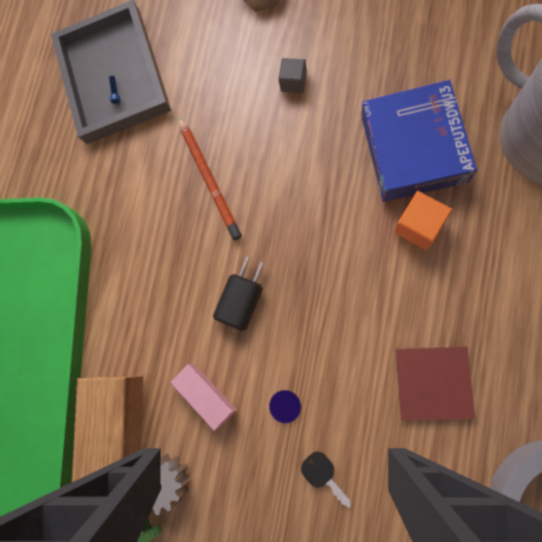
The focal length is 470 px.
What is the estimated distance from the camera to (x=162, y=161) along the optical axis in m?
0.424

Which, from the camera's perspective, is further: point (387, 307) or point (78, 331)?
point (78, 331)

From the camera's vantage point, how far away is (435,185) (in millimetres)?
369

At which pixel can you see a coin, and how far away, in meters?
(285,406), 0.367 meters

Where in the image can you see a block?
[203,396]

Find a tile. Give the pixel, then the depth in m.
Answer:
[435,383], 0.351 m

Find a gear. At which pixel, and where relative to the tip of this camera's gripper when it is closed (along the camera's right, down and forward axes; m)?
[171,483], offset (-0.075, 0.105, 0.223)

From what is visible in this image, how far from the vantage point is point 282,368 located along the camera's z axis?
0.375 m

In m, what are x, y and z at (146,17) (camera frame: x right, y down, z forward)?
(-0.121, -0.246, 0.455)

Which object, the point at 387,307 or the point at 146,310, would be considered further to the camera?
the point at 146,310

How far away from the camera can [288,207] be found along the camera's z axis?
39.9cm

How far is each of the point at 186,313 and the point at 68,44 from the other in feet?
0.965

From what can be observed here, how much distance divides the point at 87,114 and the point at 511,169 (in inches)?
14.85

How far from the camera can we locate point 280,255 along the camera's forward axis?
39.2cm

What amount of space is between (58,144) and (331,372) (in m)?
0.327

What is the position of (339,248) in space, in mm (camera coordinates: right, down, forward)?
(56, -19, 386)

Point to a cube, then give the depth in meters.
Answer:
(422,221), 0.350 meters

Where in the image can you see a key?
(322, 474)

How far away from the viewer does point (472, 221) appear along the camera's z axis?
37.4 centimetres

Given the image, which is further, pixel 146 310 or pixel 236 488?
pixel 146 310

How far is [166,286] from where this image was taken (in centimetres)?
40.2

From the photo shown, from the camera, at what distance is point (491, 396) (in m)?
0.348

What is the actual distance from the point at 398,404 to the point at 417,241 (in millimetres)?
126
